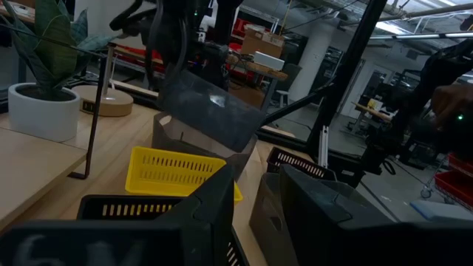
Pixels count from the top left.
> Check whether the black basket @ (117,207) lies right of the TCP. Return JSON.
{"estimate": false}
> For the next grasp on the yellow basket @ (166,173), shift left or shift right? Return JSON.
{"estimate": "left"}
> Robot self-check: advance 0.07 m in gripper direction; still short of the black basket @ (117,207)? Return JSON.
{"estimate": true}
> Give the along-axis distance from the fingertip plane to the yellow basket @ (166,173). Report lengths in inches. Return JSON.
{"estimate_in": 10.0}
